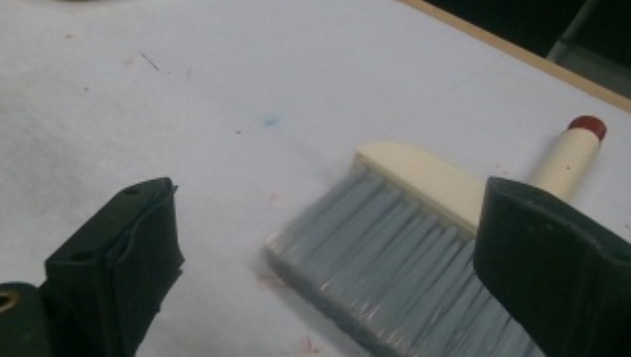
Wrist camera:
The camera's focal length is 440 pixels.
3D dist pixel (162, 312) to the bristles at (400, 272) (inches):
3.5
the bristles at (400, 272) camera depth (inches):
6.7
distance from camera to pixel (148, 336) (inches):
5.5
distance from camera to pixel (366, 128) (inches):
10.3
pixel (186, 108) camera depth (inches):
9.3
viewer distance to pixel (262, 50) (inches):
12.0
